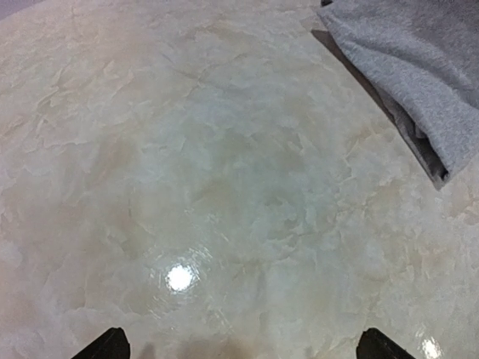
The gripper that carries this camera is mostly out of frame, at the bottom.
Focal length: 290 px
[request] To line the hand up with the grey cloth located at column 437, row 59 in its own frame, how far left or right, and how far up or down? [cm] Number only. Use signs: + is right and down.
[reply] 20.1, -12.3
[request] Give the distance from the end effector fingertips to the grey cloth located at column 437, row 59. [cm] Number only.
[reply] 31.4
